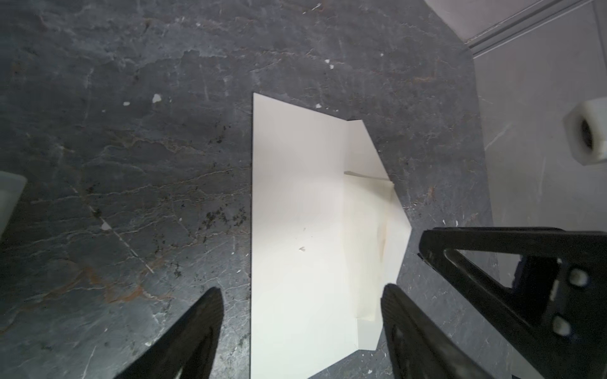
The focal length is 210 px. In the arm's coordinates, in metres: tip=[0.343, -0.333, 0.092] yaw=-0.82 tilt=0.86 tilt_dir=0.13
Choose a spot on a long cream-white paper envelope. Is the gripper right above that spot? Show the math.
Long cream-white paper envelope: at (332, 226)
Going straight down, the gripper lands at: (242, 271)
Error right in the image ≈ 0.086 m
Error up in the image ≈ 0.029 m
Image right, in the arm's axes = (cos(yaw), sin(yaw)) = (cos(-0.82), sin(-0.82)) = (0.682, -0.731)
Image up, in the arm's axes = (-sin(yaw), cos(yaw)) = (0.731, 0.682)
Move = error right × image right + error up × image up = 0.086 × (0.682, -0.731) + 0.029 × (0.731, 0.682) = (0.080, -0.043) m
New position = tip + move = (0.343, -0.333) + (0.080, -0.043) = (0.423, -0.376) m
Length of the move = √(0.080² + (-0.043)²) = 0.091 m
Lined up (within 0.02 m)? 0.091 ≥ 0.02, so no
